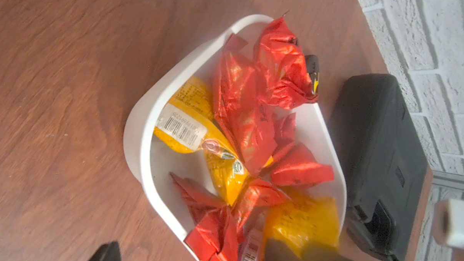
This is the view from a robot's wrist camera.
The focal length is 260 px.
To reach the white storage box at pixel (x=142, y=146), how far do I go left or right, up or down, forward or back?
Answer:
Left: 2.9 centimeters, up: 0.2 centimeters and forward: 5.7 centimeters
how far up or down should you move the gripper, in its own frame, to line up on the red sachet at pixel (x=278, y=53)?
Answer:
Up: 3.4 centimeters
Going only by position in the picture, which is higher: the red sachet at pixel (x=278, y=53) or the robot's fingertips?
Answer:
The red sachet at pixel (x=278, y=53)
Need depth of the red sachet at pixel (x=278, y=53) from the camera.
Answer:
18.5 centimeters
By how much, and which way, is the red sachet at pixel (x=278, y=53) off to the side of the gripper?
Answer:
Right: 6.0 centimeters
